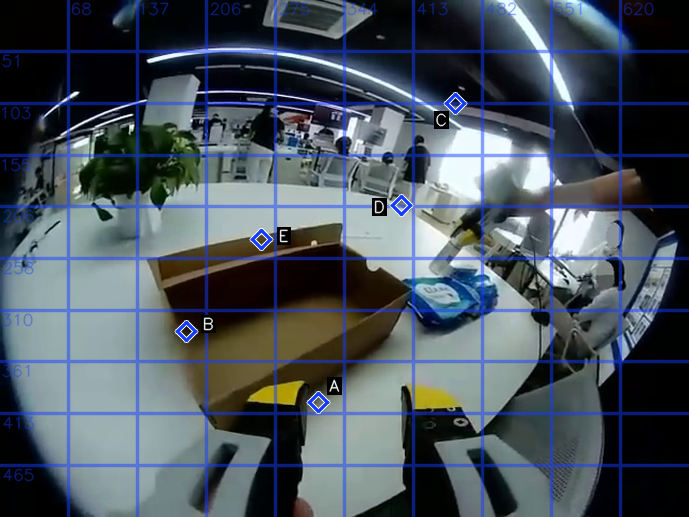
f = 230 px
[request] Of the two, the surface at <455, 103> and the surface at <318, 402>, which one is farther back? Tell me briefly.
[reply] The surface at <455, 103>, I'd say.
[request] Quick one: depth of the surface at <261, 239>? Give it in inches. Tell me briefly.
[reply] About 16.9 inches.
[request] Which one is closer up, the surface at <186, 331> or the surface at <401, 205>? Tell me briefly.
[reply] Looks like the surface at <186, 331>.
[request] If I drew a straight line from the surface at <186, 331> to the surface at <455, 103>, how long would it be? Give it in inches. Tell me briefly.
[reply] Estimated: 199.4 inches.
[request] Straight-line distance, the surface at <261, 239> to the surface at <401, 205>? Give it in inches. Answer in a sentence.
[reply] My estimate is 127.1 inches.
